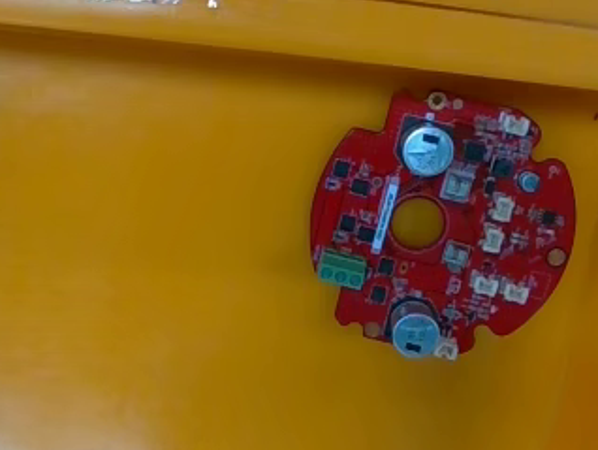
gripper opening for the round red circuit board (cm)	9.1
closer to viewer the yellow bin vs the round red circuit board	yellow bin
